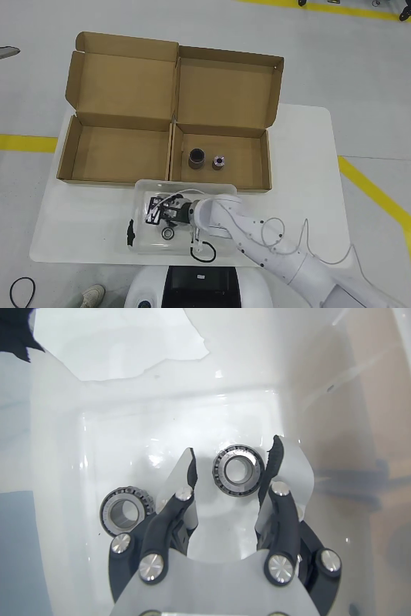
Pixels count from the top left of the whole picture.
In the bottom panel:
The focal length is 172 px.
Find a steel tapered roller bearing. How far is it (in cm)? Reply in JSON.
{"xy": [239, 473], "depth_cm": 13.2}
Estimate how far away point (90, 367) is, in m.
0.09
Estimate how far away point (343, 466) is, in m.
0.09
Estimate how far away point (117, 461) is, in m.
0.14
